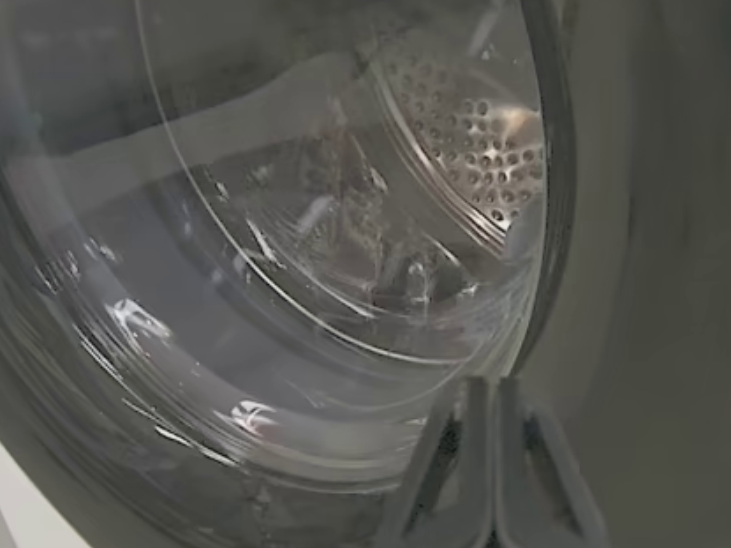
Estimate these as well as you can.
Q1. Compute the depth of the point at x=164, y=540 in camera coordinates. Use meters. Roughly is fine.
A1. approx. 0.38 m

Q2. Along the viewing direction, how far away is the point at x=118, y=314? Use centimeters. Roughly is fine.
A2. approx. 41 cm

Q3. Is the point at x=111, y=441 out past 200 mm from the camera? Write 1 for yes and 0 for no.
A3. 1

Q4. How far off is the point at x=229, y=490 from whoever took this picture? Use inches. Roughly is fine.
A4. approx. 14 in

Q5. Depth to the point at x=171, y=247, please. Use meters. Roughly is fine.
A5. approx. 0.43 m

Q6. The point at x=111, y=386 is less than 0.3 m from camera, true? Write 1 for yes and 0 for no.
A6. 0

